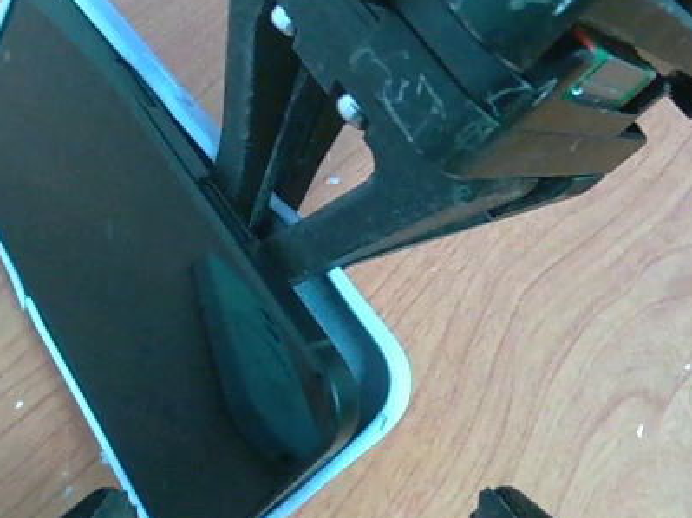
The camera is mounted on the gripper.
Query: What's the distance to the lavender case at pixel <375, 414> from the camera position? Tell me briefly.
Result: The lavender case at pixel <375, 414> sits about 5.2 inches away.
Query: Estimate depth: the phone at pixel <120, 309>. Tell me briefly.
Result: About 6.3 inches from the camera.
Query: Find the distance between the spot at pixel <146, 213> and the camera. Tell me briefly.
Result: Roughly 5.9 inches from the viewpoint.
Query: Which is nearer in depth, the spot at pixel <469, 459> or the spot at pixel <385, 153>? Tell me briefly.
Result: That would be the spot at pixel <385, 153>.
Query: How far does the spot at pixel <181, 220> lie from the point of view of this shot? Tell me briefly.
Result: 5.6 inches from the camera.
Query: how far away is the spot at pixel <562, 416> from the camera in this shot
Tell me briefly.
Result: The depth is 8.3 inches.
